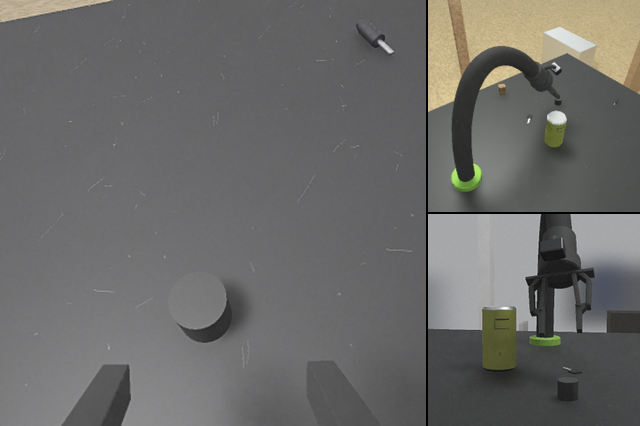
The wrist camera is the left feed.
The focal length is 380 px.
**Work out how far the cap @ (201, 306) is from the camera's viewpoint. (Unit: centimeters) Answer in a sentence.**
Seen from the camera, the cap @ (201, 306) lies at a depth of 18.6 cm.

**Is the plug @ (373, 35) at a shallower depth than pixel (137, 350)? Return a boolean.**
False

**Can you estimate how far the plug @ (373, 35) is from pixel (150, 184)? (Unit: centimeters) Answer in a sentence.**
Measured point to point, pixel (150, 184) and the plug @ (373, 35) are 21.0 cm apart.

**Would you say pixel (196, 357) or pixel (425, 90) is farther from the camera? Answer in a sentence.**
Of the two, pixel (196, 357) and pixel (425, 90), the farther is pixel (425, 90).

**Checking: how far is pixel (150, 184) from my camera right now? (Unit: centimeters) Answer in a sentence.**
From the viewpoint of this photo, pixel (150, 184) is 26.5 cm away.

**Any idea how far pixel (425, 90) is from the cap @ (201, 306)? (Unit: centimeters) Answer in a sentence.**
The vector from pixel (425, 90) to the cap @ (201, 306) has a length of 22.5 cm.

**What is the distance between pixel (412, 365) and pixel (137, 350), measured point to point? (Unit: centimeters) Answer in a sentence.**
The actual distance between pixel (412, 365) and pixel (137, 350) is close to 13.8 cm.

